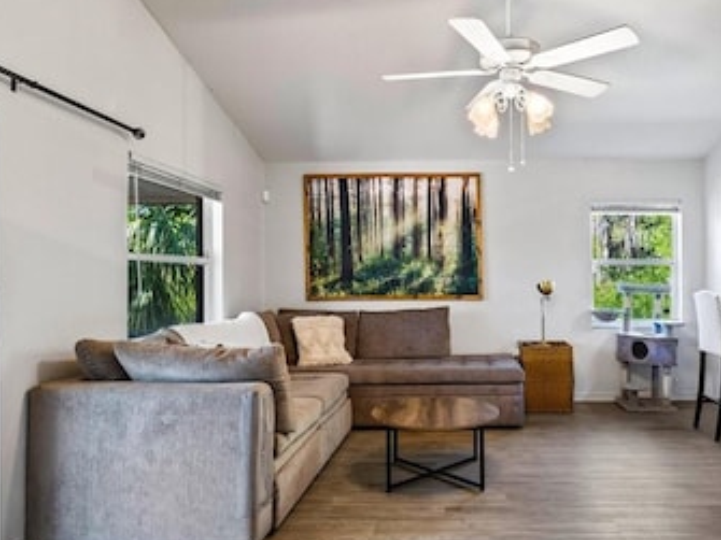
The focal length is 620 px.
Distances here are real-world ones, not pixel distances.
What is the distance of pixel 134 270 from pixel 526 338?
11.4ft

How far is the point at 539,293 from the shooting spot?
579 centimetres

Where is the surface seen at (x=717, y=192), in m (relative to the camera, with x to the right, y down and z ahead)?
(3.24, -0.70, 5.23)

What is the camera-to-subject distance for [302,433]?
3.46 metres

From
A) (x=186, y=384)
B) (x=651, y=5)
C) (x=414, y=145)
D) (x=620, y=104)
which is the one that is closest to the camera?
(x=186, y=384)

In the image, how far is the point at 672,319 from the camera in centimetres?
567

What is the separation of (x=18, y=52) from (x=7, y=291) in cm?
103

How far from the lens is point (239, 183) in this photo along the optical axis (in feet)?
18.3

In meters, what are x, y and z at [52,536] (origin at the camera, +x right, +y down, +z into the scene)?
(-1.30, 1.15, 2.93)

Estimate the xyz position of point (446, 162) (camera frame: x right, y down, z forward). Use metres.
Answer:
(0.85, -1.03, 5.90)

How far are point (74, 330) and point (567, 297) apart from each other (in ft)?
13.7

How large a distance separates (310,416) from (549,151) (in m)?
3.46

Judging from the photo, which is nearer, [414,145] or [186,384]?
[186,384]

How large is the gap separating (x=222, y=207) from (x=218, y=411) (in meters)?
2.72

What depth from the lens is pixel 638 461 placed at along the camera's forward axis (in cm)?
375

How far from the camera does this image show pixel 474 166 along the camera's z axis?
588 centimetres

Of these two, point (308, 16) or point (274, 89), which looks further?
point (274, 89)

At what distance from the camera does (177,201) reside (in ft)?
15.6

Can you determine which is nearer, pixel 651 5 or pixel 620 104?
pixel 651 5

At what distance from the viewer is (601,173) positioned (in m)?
5.73

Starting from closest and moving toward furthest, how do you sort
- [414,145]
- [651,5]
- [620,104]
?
[651,5], [620,104], [414,145]

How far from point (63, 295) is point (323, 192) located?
3.21 metres

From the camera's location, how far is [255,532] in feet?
9.07
